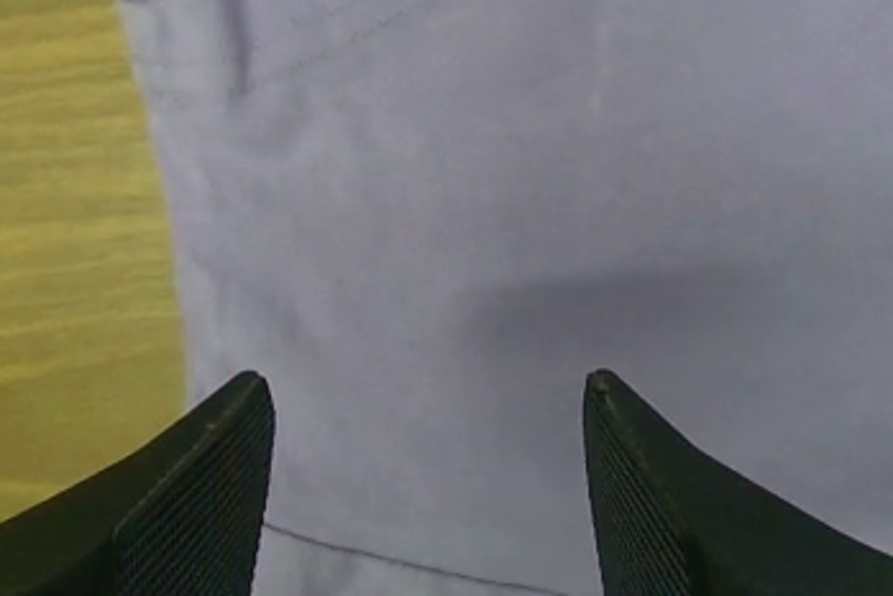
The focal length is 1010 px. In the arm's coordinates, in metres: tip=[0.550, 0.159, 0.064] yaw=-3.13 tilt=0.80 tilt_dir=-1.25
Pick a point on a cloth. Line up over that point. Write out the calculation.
Cloth: at (781, 52)
Going straight down, the gripper lands at: (500, 339)
Offset right in the image ≈ 0.051 m
Offset up in the image ≈ 0.051 m
Image right, in the arm's axes = (cos(yaw), sin(yaw)) = (cos(-3.13), sin(-3.13)) = (-1.000, -0.012)
Image up, in the arm's axes = (-sin(yaw), cos(yaw)) = (0.012, -1.000)
Move = offset right · image right + offset up · image up = 0.051 · (-1.000, -0.012) + 0.051 · (0.012, -1.000) = (-0.050, -0.052) m
Goal = tip + move = (0.550, 0.159) + (-0.050, -0.052) = (0.500, 0.107) m
Length of the move = √((-0.050)² + (-0.052)²) = 0.072 m
Lined up already (within 0.02 m)? 0.072 ≥ 0.02, so no
